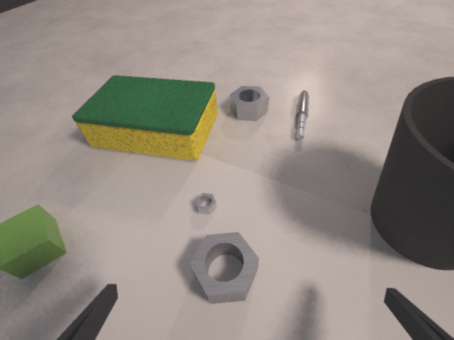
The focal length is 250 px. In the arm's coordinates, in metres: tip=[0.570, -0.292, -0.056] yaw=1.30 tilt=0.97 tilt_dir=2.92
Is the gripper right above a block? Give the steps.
Block: pixel (29, 242)
Spot straight below the gripper: (250, 312)
Offset right in the picture ~ -0.124 m
Offset up in the picture ~ 0.033 m
Picture right, in the arm's axes = (cos(yaw), sin(yaw)) = (cos(1.30), sin(1.30)) = (0.267, 0.964)
Picture up, in the arm's axes = (-sin(yaw), cos(yaw)) = (-0.964, 0.267)
Move = offset right * picture right + offset up * picture up = -0.124 * (0.267, 0.964) + 0.033 * (-0.964, 0.267) = (-0.065, -0.111) m
Target = tip + move = (0.570, -0.292) + (-0.065, -0.111) = (0.505, -0.403) m
Length of the move = sqrt((-0.065)**2 + (-0.111)**2) = 0.129 m
Lined up (within 0.02 m)? 0.129 >= 0.02, so no
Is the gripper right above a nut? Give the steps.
Nut: pixel (219, 249)
Spot straight below the gripper: (250, 312)
Offset right in the picture ~ -0.016 m
Offset up in the picture ~ 0.031 m
Picture right, in the arm's axes = (cos(yaw), sin(yaw)) = (cos(1.30), sin(1.30)) = (0.267, 0.964)
Picture up, in the arm's axes = (-sin(yaw), cos(yaw)) = (-0.964, 0.267)
Move = offset right * picture right + offset up * picture up = -0.016 * (0.267, 0.964) + 0.031 * (-0.964, 0.267) = (-0.034, -0.007) m
Target = tip + move = (0.570, -0.292) + (-0.034, -0.007) = (0.536, -0.299) m
Length of the move = sqrt((-0.034)**2 + (-0.007)**2) = 0.035 m
Lined up (within 0.02 m)? 0.035 >= 0.02, so no
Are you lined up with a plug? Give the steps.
Plug: pixel (302, 113)
Spot straight below the gripper: (250, 312)
Offset right in the picture ~ 0.055 m
Offset up in the picture ~ 0.156 m
Picture right, in the arm's axes = (cos(yaw), sin(yaw)) = (cos(1.30), sin(1.30)) = (0.267, 0.964)
Picture up, in the arm's axes = (-sin(yaw), cos(yaw)) = (-0.964, 0.267)
Move = offset right * picture right + offset up * picture up = 0.055 * (0.267, 0.964) + 0.156 * (-0.964, 0.267) = (-0.136, 0.095) m
Target = tip + move = (0.570, -0.292) + (-0.136, 0.095) = (0.434, -0.197) m
Length of the move = sqrt((-0.136)**2 + 0.095**2) = 0.166 m
Lined up (within 0.02 m)? 0.166 >= 0.02, so no
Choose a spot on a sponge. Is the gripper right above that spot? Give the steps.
Sponge: pixel (150, 116)
Spot straight below the gripper: (250, 312)
Offset right in the picture ~ -0.069 m
Offset up in the picture ~ 0.126 m
Picture right, in the arm's axes = (cos(yaw), sin(yaw)) = (cos(1.30), sin(1.30)) = (0.267, 0.964)
Picture up, in the arm's axes = (-sin(yaw), cos(yaw)) = (-0.964, 0.267)
Move = offset right * picture right + offset up * picture up = -0.069 * (0.267, 0.964) + 0.126 * (-0.964, 0.267) = (-0.140, -0.033) m
Target = tip + move = (0.570, -0.292) + (-0.140, -0.033) = (0.430, -0.325) m
Length of the move = sqrt((-0.140)**2 + (-0.033)**2) = 0.144 m
Lined up (within 0.02 m)? 0.144 >= 0.02, so no
